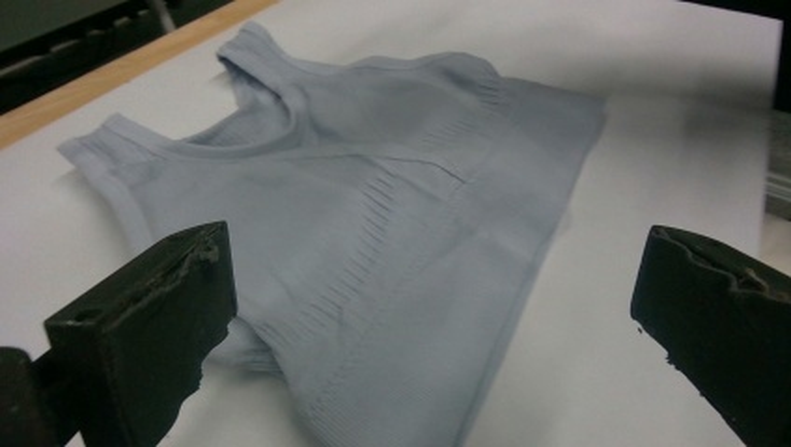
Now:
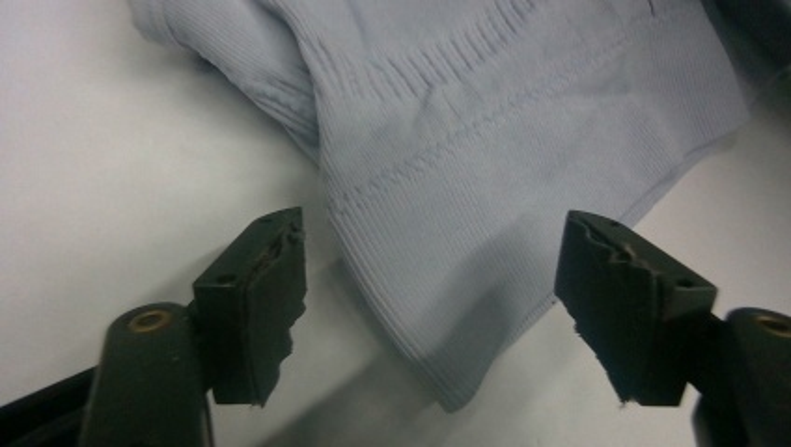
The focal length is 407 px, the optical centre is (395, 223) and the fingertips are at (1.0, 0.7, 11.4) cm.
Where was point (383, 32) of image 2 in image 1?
[301, 287]
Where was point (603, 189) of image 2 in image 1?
[485, 306]
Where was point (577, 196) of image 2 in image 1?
[468, 323]
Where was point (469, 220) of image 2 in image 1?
[396, 384]
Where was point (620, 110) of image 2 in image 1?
[474, 248]
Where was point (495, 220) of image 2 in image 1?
[414, 374]
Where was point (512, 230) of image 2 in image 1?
[430, 374]
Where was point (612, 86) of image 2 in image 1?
[461, 237]
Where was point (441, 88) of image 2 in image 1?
[347, 306]
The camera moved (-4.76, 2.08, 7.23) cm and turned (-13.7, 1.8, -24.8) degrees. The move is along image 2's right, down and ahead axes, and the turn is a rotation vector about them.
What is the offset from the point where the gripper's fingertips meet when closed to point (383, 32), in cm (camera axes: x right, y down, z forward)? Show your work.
Same point in image 1: (301, 287)
Lens distortion: small
Without the rotation = (301, 287) rotated by (13.7, -1.8, 24.8) degrees = (290, 144)
Parallax in y = 144 - 32 = 112 px
Pixels from centre = 144 - 223 = -79 px
Depth = (focal length * move down - pixels from centre * move ahead) / parallax = (407 * 2.08 - (-79) * 7.23) / 112 = (846.56 - (-571.17)) / 112 = 1417.73 / 112 = 12.7 cm
Right of the camera = (x - centre x) * depth / focal length = (383 - 395) * 12.7 / 407 = -0.4 cm
Down from the camera = (y - centre y) * depth / focal length = (32 - 223) * 12.7 / 407 = -6.0 cm
From the fingertips = (right, down, depth) - fingertips = (-0.4, -6.0, 12.7) - (1.0, 0.7, 11.4) = (-1.4, -6.7, 1.3) cm
Between the fingers? no
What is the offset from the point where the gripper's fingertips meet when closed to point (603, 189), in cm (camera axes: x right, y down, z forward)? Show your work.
Same point in image 1: (485, 306)
Lens distortion: small
Without the rotation = (485, 306) rotated by (13.7, -1.8, 24.8) degrees = (448, 237)
Parallax in x = 448 - 603 = -155 px
Pixels from centre = 448 - 395 = 53 px
Depth = (focal length * move right - pixels from centre * move ahead) / parallax = (407 * (-4.76) - 53 * 7.23) / (-155) = (-1937.32 - 383.19) / (-155) = -2320.51 / (-155) = 15.0 cm
Right of the camera = (x - centre x) * depth / focal length = (603 - 395) * 15.0 / 407 = 7.7 cm
Down from the camera = (y - centre y) * depth / focal length = (189 - 223) * 15.0 / 407 = -1.3 cm
From the fingertips = (right, down, depth) - fingertips = (7.7, -1.3, 15.0) - (1.0, 0.7, 11.4) = (6.7, -2.0, 3.6) cm
Between the fingers? no
